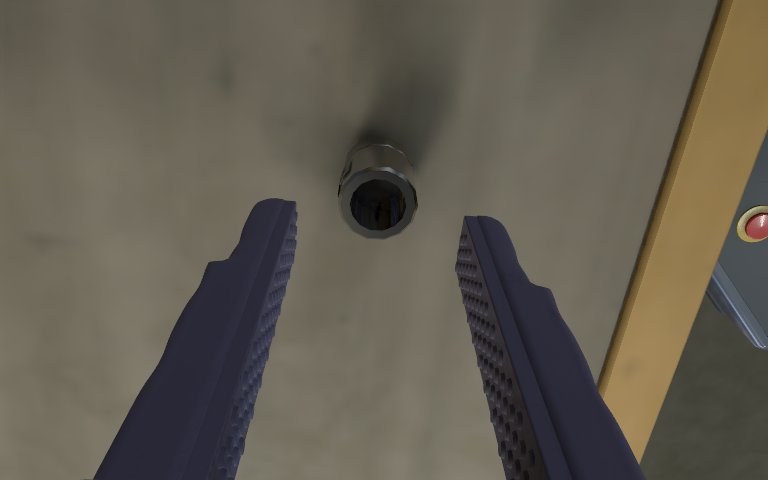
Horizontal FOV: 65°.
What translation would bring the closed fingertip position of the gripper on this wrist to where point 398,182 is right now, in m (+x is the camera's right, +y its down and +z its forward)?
(0.006, -0.016, 0.017)

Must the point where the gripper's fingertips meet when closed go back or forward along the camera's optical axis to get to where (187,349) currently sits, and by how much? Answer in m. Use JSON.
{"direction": "back", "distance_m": 0.068}

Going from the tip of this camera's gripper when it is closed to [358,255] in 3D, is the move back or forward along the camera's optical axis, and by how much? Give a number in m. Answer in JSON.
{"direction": "forward", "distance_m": 0.066}

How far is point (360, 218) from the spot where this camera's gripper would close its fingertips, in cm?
2.9

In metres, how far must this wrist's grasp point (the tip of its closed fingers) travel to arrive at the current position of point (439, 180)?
0.061

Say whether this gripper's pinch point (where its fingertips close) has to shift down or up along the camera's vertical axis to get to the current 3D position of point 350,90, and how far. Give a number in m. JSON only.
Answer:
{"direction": "up", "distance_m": 0.050}

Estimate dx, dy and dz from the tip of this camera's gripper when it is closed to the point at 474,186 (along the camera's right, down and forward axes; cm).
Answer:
(3.5, -1.8, 5.4)

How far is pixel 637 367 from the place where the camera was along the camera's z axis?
25.7 cm

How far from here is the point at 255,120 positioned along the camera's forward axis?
0.692 feet

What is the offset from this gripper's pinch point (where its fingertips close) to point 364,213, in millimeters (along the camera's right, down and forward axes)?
(-5, -7, 33)

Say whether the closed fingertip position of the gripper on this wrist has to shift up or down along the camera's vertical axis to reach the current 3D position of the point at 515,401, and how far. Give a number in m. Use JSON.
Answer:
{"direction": "down", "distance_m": 0.029}

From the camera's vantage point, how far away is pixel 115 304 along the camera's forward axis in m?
0.243

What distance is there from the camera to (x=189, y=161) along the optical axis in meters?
0.217

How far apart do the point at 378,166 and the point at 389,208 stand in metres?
0.025

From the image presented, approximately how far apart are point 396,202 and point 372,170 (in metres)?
0.024

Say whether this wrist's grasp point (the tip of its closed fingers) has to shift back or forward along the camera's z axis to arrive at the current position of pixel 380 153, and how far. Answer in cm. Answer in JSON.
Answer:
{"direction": "forward", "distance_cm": 2.8}

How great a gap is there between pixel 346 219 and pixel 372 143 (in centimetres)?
3.1

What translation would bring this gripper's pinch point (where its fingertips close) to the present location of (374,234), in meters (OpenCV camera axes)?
(-0.001, 0.000, 0.025)

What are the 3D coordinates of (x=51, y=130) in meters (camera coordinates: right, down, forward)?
(-0.116, -0.038, 0.212)

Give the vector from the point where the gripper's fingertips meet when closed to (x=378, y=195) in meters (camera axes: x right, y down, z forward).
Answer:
(0.000, -0.014, 0.035)
